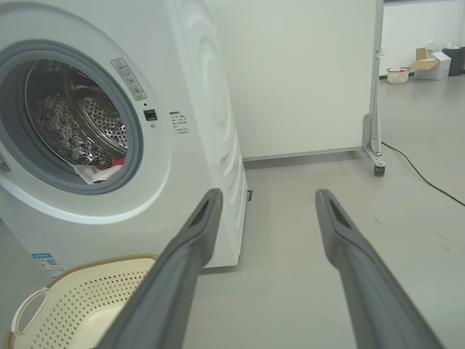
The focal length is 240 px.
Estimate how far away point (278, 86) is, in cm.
98.8
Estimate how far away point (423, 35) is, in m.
2.74
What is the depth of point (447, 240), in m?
0.66
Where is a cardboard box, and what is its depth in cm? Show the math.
Pixel: (430, 68)
Edge pixels: (414, 62), (449, 68)
Size in the image = sqrt((449 - 414)^2 + (68 - 62)^2) = 36 px
Physical size ≈ 40.4 cm
Distance from the camera = focal length * physical size / size in the image = 240 * 40.4 / 36 = 269.3 cm
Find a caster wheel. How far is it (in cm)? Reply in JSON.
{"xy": [379, 170], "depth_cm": 97.8}
